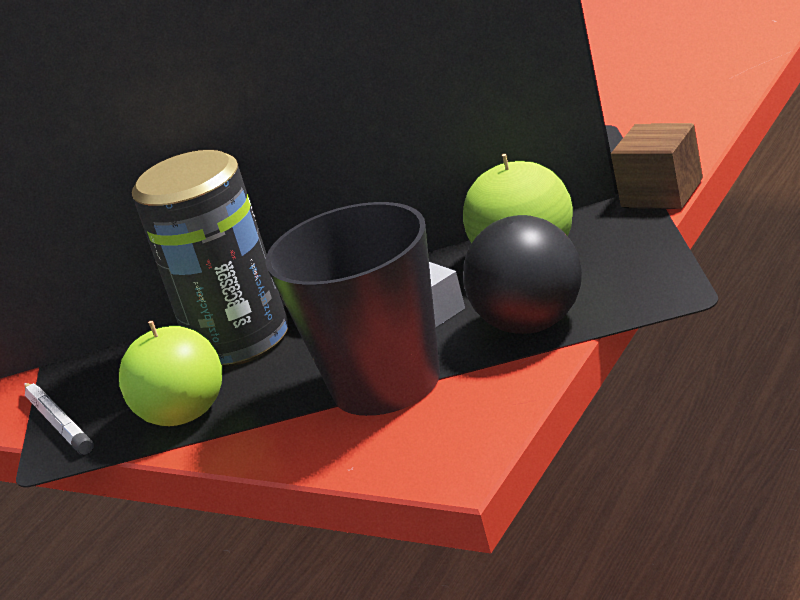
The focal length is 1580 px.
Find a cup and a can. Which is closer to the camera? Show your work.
Cup: pixel (365, 311), depth: about 84.6 cm
Can: pixel (211, 253), depth: about 93.9 cm
Comparison: 84.6 < 93.9
Answer: cup
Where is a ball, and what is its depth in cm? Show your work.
Pixel: (522, 274)
Opposite edges: (463, 274), (581, 274)
Span in pixels = 581 - 463 = 118 px
Real span: about 6.8 cm
Distance = focal length * real span / span in pixels = 1580 * 6.8 / 118 = 91.1 cm
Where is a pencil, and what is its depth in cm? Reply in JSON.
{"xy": [59, 419], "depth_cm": 95.4}
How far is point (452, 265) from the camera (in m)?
1.025
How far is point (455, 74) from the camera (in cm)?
99.7
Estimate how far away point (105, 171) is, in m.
0.988
